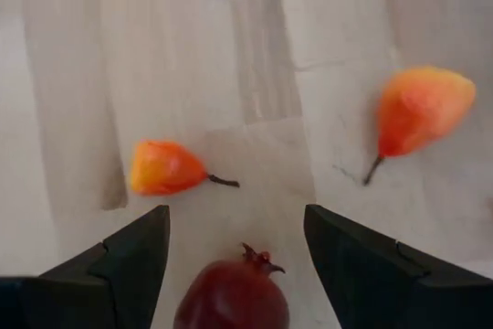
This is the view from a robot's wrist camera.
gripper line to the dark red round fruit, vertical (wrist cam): Down 1.2 inches.
